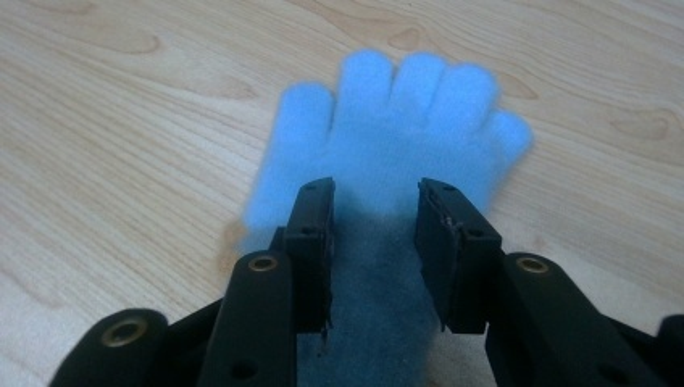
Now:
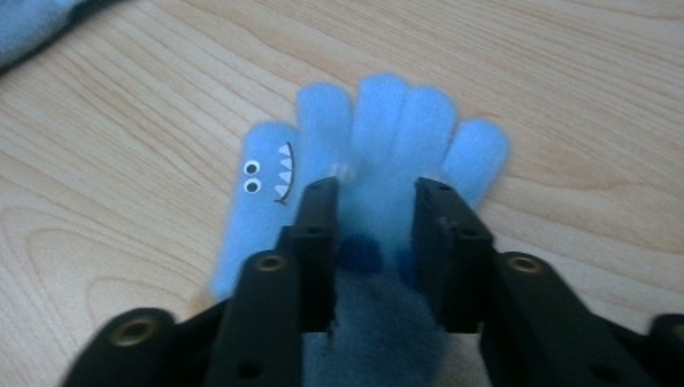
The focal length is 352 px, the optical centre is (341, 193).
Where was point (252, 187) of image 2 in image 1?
moved
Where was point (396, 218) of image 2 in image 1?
moved
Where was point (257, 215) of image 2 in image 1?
moved
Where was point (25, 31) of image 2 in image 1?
out of view
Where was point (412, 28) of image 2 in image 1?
out of view
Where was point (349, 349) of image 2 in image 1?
moved
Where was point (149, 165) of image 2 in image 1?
out of view
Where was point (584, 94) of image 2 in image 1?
out of view
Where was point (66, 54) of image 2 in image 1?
out of view
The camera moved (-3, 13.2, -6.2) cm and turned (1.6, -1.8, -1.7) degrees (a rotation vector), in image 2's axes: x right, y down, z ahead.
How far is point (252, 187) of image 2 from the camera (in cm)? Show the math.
Match in image 1: it moved, so can't triangulate
Depth by eye ≈ 11.3 cm
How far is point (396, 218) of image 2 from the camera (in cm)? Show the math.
Match in image 1: it moved, so can't triangulate
Depth by eye ≈ 9.5 cm
